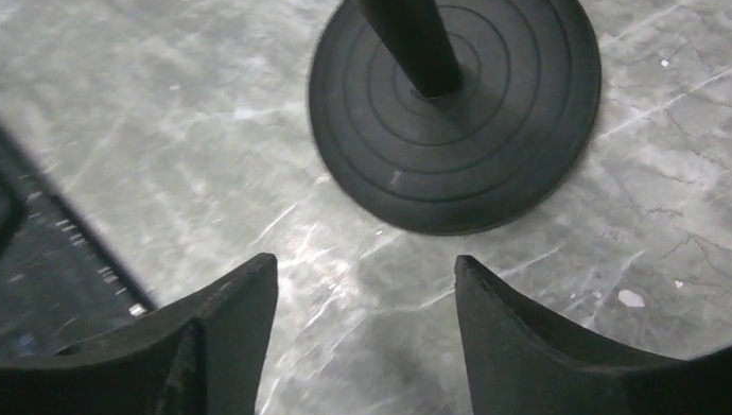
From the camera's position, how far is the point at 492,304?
3.86 inches

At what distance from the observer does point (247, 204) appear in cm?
20.5

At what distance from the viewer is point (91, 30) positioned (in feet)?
0.803

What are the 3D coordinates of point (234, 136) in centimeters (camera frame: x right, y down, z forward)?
(-5.9, -3.2, 21.0)

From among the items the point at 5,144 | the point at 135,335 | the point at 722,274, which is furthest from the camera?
the point at 5,144

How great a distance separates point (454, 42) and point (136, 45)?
0.164 metres

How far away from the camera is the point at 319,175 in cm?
19.4

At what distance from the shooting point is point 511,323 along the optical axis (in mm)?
87

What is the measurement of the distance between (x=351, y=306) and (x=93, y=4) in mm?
210

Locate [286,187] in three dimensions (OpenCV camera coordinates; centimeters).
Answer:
(-3.4, -0.9, 19.9)

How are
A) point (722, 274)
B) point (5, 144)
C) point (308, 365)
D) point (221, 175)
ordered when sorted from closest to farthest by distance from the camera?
point (722, 274), point (308, 365), point (221, 175), point (5, 144)

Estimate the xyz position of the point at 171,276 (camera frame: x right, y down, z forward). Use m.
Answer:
(-0.090, 0.032, 0.215)

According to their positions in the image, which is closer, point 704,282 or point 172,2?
point 704,282

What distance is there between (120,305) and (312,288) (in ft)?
0.331

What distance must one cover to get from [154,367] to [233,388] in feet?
0.126

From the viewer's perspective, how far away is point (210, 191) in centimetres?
21.2

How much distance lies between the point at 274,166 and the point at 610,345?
156 millimetres

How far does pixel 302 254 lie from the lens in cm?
19.4

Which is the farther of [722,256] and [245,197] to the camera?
[245,197]

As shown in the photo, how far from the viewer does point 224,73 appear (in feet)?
0.703

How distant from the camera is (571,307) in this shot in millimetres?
158

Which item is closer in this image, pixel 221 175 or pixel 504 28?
pixel 504 28

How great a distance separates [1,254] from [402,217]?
22.3cm
